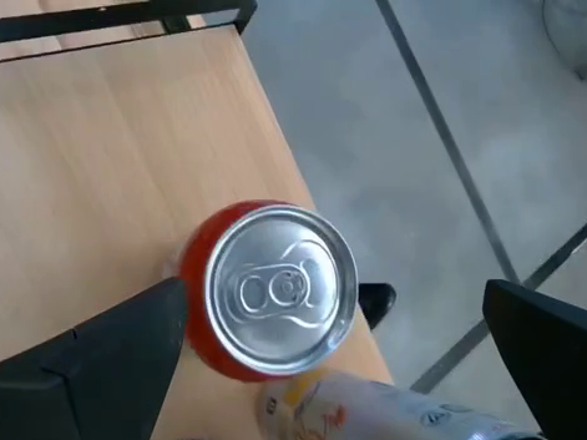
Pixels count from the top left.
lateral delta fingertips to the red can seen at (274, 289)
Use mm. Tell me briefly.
21mm to the left, approximately.
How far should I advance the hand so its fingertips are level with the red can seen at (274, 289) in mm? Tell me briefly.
Close to 16mm.
